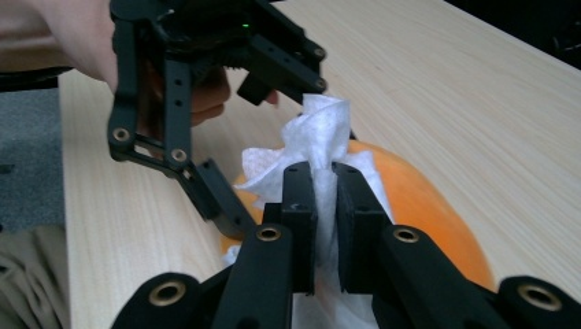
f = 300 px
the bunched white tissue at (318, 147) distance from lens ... 3.9 inches
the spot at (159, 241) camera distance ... 8.1 inches
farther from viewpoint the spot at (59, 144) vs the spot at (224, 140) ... the spot at (59, 144)
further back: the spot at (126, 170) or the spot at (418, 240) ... the spot at (126, 170)
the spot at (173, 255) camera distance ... 7.9 inches
